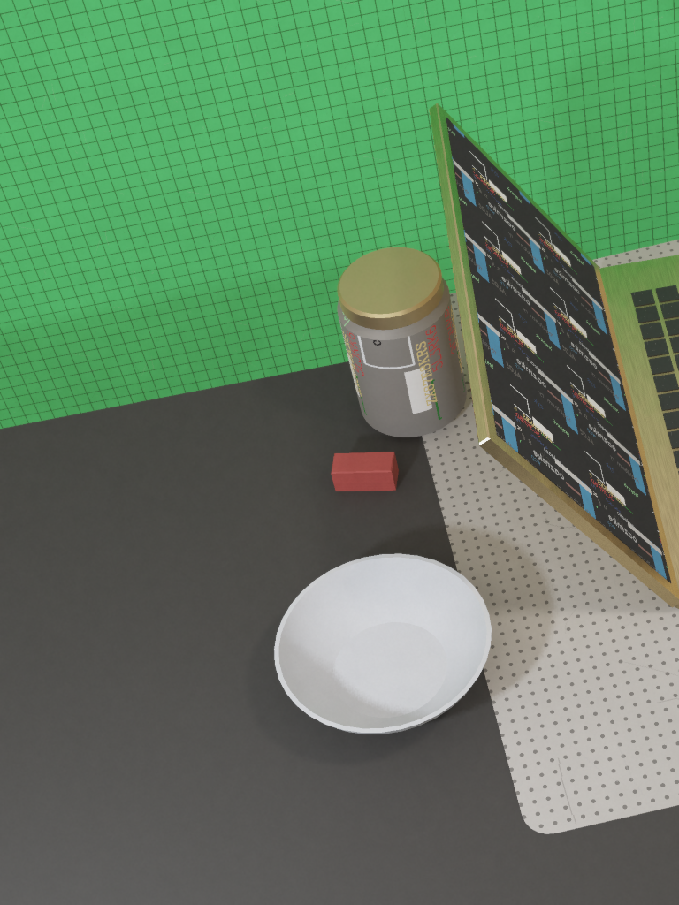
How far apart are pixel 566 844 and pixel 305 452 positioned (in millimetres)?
382

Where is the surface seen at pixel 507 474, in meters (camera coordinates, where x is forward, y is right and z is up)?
(1.157, 0.121, -0.016)

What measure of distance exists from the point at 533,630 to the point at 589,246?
0.710 metres

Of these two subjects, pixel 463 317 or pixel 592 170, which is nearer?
pixel 463 317

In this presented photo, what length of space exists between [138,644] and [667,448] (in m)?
0.394

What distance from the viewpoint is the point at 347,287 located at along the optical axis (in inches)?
44.70

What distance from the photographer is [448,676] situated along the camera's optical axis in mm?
1039

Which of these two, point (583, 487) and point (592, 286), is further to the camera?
point (592, 286)

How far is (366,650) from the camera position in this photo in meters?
1.067

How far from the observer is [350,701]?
1.042 metres

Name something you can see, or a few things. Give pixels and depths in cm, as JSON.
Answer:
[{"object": "bowl", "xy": [383, 643], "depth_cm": 106.9}]

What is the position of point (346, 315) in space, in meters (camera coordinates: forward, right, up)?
(1.133, 0.005, 0.096)

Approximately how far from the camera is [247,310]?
1.695 metres

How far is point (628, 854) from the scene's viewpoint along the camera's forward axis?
93.8 centimetres

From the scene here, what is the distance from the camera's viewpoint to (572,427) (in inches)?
40.88

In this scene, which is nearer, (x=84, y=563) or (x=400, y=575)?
(x=400, y=575)

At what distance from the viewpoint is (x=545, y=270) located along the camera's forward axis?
1.157 metres

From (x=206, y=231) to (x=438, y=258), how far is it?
0.243 meters
